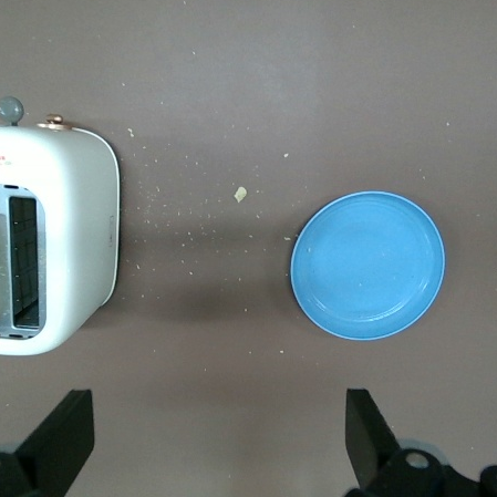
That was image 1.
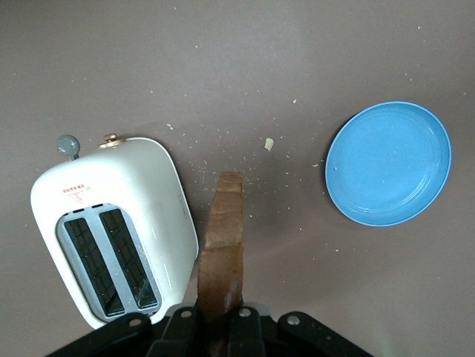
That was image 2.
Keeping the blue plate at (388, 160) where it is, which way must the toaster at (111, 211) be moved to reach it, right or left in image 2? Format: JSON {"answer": "right"}
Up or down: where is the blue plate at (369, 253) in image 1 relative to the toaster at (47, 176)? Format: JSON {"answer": "down"}
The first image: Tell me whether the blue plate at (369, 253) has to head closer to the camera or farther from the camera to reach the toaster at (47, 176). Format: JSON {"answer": "closer"}
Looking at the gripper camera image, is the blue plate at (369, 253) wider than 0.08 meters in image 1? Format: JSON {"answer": true}
